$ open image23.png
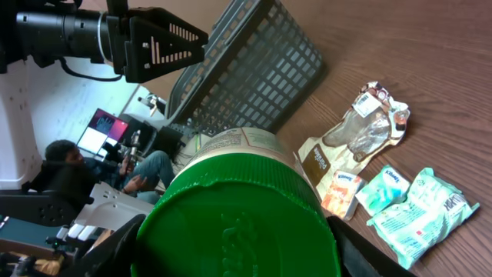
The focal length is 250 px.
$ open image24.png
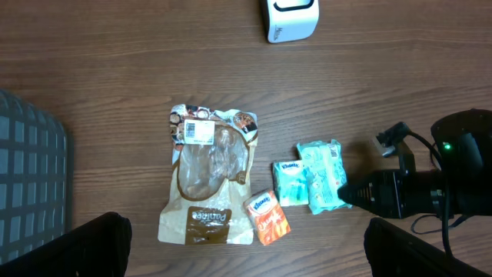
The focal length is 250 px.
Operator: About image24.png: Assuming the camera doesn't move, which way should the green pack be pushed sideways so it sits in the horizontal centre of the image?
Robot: Left.
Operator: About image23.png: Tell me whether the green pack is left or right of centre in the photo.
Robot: Right.
